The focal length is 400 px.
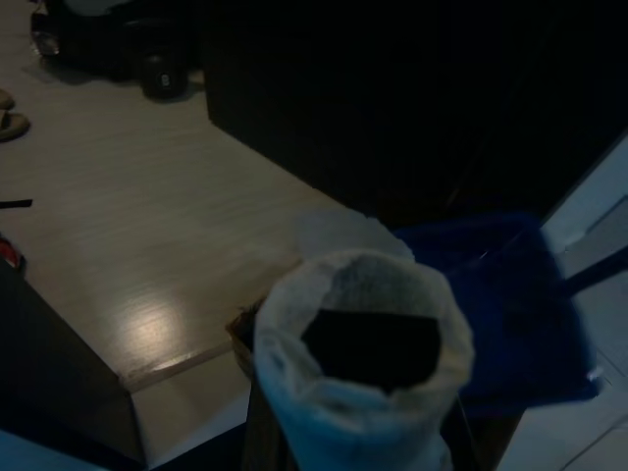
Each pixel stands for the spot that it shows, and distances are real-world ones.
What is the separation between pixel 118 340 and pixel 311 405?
2.686ft

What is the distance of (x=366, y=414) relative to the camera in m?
0.065

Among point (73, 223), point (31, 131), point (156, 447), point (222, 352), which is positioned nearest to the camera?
point (156, 447)

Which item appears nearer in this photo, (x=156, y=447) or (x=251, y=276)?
(x=156, y=447)

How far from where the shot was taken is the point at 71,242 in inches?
34.80

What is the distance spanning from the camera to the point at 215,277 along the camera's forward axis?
0.857m

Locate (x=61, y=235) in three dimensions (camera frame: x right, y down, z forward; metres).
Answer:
(-0.576, 0.007, 0.892)

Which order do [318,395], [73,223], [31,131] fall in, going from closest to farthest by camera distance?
[318,395], [73,223], [31,131]

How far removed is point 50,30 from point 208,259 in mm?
977

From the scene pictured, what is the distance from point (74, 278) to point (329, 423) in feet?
3.060

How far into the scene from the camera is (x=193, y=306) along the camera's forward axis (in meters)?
0.817

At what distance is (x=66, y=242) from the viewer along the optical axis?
0.883 m

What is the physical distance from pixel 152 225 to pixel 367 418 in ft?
3.106

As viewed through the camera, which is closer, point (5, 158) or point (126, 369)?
point (126, 369)

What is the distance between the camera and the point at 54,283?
32.55 inches

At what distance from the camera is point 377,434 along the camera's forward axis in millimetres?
64

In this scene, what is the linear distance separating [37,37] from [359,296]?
63.03 inches

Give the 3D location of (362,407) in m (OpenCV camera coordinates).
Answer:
(0.007, 0.028, 0.065)

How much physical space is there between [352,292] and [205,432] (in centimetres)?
71.1

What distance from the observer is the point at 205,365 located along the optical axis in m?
0.749

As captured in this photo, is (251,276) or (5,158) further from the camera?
(5,158)

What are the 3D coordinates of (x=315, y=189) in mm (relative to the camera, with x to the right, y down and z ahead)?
(-7, -111, 1029)

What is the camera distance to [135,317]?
796 millimetres
